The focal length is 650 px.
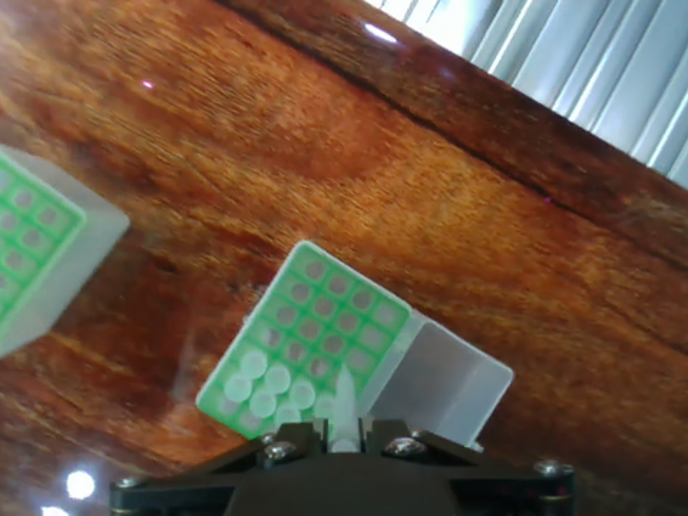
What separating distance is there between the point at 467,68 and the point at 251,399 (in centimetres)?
32.6

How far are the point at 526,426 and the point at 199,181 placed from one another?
0.344 metres

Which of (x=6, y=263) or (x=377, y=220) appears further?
(x=377, y=220)

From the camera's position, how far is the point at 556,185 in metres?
0.549

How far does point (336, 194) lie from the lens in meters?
0.536

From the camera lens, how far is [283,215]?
53.5 cm

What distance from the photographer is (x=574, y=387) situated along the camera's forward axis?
557 mm

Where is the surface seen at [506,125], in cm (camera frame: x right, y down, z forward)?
(13.7, -11.2, 54.4)

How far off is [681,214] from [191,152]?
0.420m

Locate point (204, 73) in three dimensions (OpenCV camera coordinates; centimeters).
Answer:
(-11.3, -14.9, 52.5)

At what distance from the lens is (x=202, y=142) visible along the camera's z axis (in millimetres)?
528

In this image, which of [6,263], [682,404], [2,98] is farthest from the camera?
[682,404]

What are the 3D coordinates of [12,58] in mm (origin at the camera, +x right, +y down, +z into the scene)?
(-261, -157, 515)

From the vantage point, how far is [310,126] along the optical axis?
1.748 ft

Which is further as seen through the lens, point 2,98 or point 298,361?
point 2,98

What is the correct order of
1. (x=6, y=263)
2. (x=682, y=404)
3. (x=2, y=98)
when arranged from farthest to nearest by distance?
(x=682, y=404)
(x=2, y=98)
(x=6, y=263)

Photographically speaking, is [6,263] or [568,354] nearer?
[6,263]

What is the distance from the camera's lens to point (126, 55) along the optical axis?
1.707ft

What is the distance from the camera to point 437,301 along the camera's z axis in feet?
1.791

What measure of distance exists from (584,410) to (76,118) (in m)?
0.487

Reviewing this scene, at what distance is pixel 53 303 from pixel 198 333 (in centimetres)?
11.3

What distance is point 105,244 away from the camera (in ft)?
1.616

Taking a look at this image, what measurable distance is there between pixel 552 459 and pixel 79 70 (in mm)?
507
